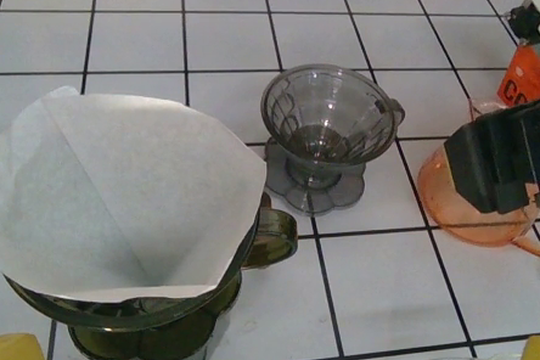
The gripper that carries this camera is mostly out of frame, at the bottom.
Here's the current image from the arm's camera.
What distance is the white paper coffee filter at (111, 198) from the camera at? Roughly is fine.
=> 9 inches
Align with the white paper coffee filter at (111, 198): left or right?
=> left
